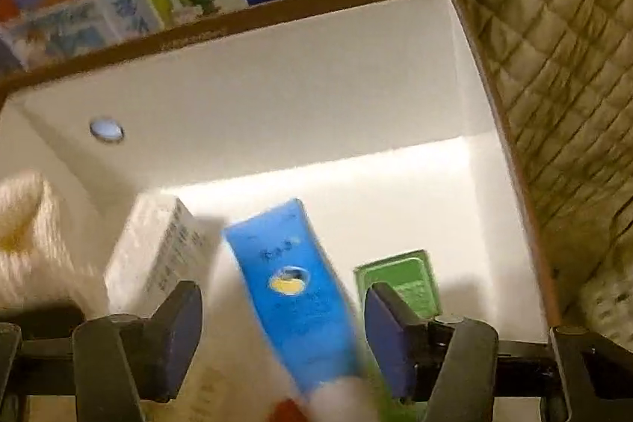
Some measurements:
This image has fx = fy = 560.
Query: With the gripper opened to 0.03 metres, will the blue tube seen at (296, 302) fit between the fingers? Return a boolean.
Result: false
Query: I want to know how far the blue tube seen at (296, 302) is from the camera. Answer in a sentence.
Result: The blue tube seen at (296, 302) sits 0.266 metres from the camera.
